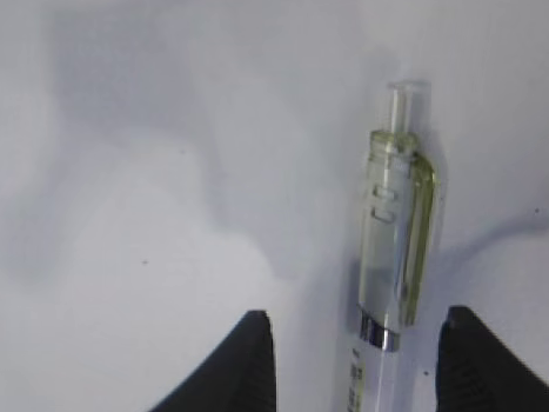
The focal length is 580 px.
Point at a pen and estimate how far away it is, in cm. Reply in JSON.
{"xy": [401, 178], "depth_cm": 12.8}
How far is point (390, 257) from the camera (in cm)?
13.4
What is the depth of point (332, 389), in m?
0.155
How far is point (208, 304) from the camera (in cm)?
14.9
